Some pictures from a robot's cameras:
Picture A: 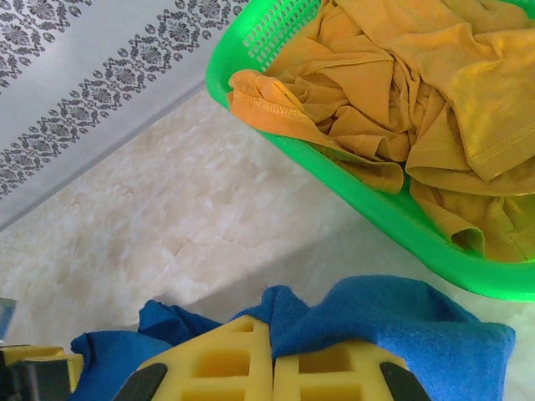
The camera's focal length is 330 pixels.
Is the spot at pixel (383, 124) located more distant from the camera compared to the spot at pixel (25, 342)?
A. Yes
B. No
B. No
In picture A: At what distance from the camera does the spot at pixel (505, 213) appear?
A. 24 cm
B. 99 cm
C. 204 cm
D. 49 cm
A. 24 cm
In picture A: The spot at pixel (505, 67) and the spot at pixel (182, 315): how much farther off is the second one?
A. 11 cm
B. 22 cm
A. 11 cm
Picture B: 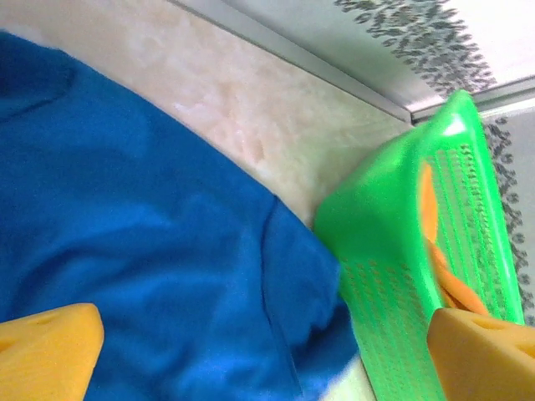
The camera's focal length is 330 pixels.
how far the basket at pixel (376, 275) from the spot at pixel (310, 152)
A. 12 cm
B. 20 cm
A. 12 cm
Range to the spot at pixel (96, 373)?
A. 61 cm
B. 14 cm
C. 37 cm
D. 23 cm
B. 14 cm
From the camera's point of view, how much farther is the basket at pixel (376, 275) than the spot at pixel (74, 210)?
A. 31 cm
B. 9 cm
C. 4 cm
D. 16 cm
B. 9 cm
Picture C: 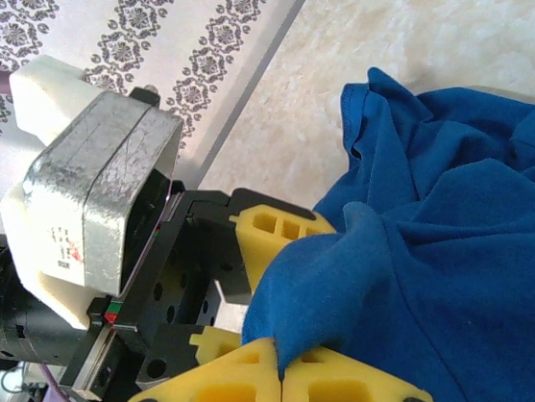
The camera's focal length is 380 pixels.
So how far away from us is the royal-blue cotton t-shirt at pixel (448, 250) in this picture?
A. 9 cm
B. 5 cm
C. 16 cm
C. 16 cm
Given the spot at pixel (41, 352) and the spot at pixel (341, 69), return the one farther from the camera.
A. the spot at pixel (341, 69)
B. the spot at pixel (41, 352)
A. the spot at pixel (341, 69)
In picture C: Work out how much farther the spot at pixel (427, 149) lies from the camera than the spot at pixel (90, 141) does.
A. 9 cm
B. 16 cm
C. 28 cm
B. 16 cm
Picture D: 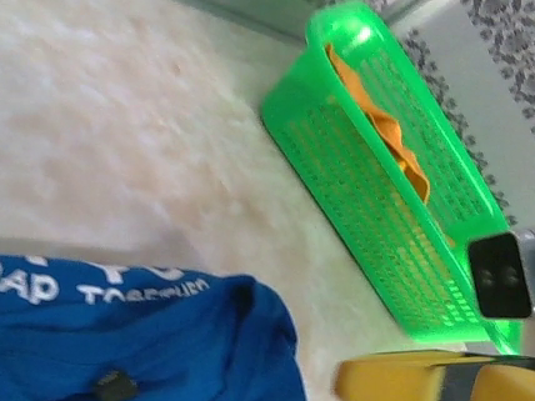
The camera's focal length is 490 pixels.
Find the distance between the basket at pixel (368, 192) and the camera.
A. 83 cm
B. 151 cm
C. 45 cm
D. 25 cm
C. 45 cm
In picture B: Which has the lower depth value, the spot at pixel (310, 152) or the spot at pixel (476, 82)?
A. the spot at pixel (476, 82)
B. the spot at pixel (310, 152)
B. the spot at pixel (310, 152)
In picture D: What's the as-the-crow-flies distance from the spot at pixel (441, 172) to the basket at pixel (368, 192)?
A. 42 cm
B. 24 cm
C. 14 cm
B. 24 cm
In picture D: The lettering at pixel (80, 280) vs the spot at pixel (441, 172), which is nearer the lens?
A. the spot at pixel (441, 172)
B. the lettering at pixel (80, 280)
B. the lettering at pixel (80, 280)
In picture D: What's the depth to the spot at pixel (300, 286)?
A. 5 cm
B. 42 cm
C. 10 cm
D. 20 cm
B. 42 cm
